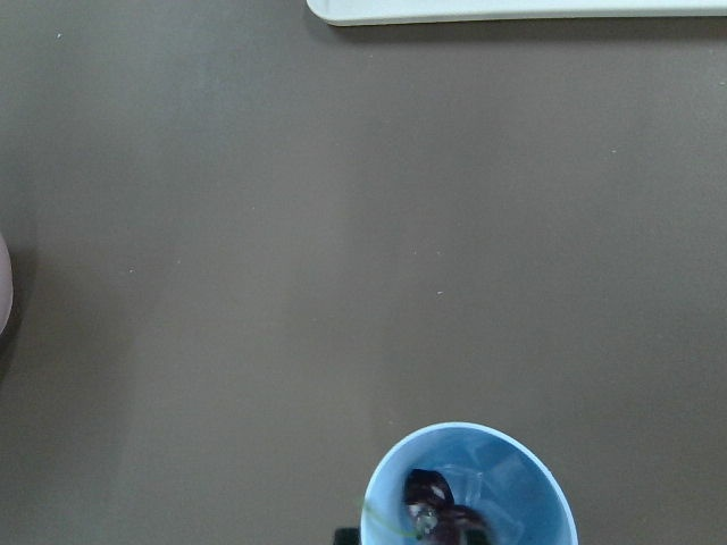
viewer distance to the point at [145, 352] = 359 mm
measured depth of the point at [240, 449] = 318 mm
d_depth(the point at [498, 396], the point at [561, 505]) = 92 mm
the point at [268, 425] z-depth = 314 mm
the point at [579, 124] camera range = 288 mm
distance from camera to the point at [240, 457] = 316 mm
range the point at [240, 457] to the point at [240, 449] = 5 mm
